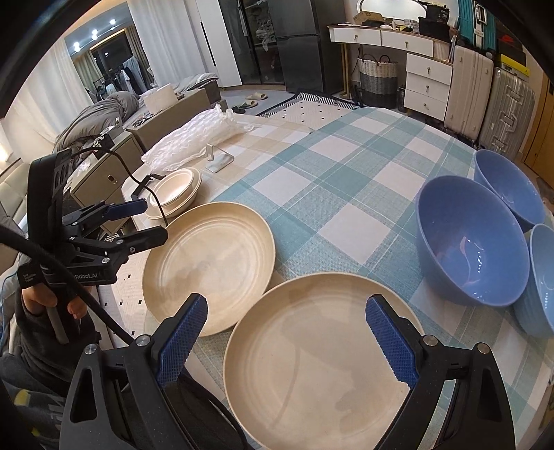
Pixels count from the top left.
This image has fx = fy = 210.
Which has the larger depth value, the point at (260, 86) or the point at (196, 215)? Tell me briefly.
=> the point at (260, 86)
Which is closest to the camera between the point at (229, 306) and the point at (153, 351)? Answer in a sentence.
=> The closer one is the point at (153, 351).
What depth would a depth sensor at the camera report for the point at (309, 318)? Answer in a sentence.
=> It's 22.5 cm away.
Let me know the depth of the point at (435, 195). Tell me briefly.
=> Roughly 21.4 cm.
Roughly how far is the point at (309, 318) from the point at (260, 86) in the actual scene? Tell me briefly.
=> About 306.7 cm.
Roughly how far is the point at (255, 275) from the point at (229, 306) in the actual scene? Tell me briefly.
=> About 5.4 cm apart.
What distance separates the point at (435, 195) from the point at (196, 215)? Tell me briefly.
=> Straight line: 36.0 cm.
